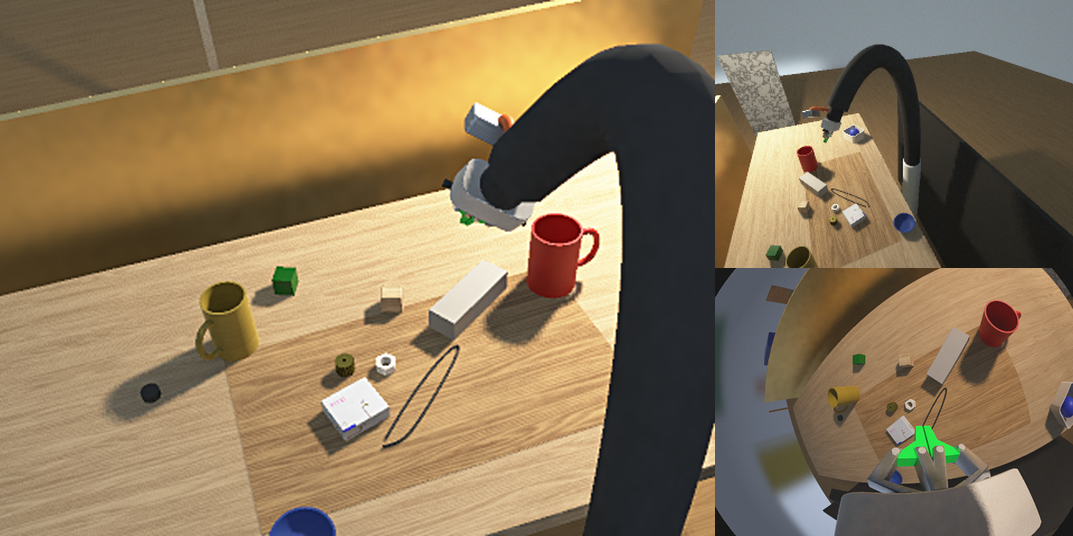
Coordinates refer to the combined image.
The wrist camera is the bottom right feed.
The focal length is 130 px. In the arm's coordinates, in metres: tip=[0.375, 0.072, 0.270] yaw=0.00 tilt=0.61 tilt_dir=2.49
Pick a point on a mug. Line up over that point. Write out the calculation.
Mug: at (999, 321)
Spot straight below the gripper: (948, 396)
Offset right in the image ≈ 0.137 m
Offset up in the image ≈ 0.197 m
Image right, in the arm's axes = (cos(yaw), sin(yaw)) = (cos(0.00), sin(0.00)) = (1.000, 0.000)
Image up, in the arm's axes = (-sin(yaw), cos(yaw)) = (0.000, 1.000)
Move = offset right · image right + offset up · image up = 0.137 · (1.000, 0.000) + 0.197 · (0.000, 1.000) = (0.137, 0.197) m
Target = tip + move = (0.375, 0.072) + (0.137, 0.197) = (0.512, 0.269) m
Distance to move = √(0.137² + 0.197²) = 0.240 m
Already lined up (within 0.02 m)? 0.240 ≥ 0.02, so no
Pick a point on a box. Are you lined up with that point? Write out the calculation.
Box: at (900, 430)
Spot straight below the gripper: (948, 396)
Offset right in the image ≈ -0.124 m
Offset up in the image ≈ -0.107 m
Image right, in the arm's axes = (cos(yaw), sin(yaw)) = (cos(0.00), sin(0.00)) = (1.000, 0.000)
Image up, in the arm's axes = (-sin(yaw), cos(yaw)) = (0.000, 1.000)
Move = offset right · image right + offset up · image up = -0.124 · (1.000, 0.000) + (-0.107) · (0.000, 1.000) = (-0.124, -0.107) m
Target = tip + move = (0.375, 0.072) + (-0.124, -0.107) = (0.251, -0.035) m
Distance to move = √((-0.124)² + (-0.107)²) = 0.164 m
Lined up (within 0.02 m)? 0.164 ≥ 0.02, so no
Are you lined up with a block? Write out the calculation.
Block: at (948, 355)
Spot straight below the gripper: (948, 396)
Offset right in the image ≈ -0.001 m
Offset up in the image ≈ 0.097 m
Image right, in the arm's axes = (cos(yaw), sin(yaw)) = (cos(0.00), sin(0.00)) = (1.000, 0.000)
Image up, in the arm's axes = (-sin(yaw), cos(yaw)) = (0.000, 1.000)
Move = offset right · image right + offset up · image up = -0.001 · (1.000, 0.000) + 0.097 · (0.000, 1.000) = (-0.001, 0.097) m
Target = tip + move = (0.375, 0.072) + (-0.001, 0.097) = (0.374, 0.169) m
Distance to move = √((-0.001)² + 0.097²) = 0.097 m
Lined up (within 0.02 m)? 0.097 ≥ 0.02, so no
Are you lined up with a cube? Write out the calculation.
Cube: at (906, 360)
Spot straight below the gripper: (948, 396)
Offset right in the image ≈ -0.109 m
Offset up in the image ≈ 0.088 m
Image right, in the arm's axes = (cos(yaw), sin(yaw)) = (cos(0.00), sin(0.00)) = (1.000, 0.000)
Image up, in the arm's axes = (-sin(yaw), cos(yaw)) = (0.000, 1.000)
Move = offset right · image right + offset up · image up = -0.109 · (1.000, 0.000) + 0.088 · (0.000, 1.000) = (-0.109, 0.088) m
Target = tip + move = (0.375, 0.072) + (-0.109, 0.088) = (0.266, 0.160) m
Distance to move = √((-0.109)² + 0.088²) = 0.140 m
Lined up (within 0.02 m)? 0.140 ≥ 0.02, so no
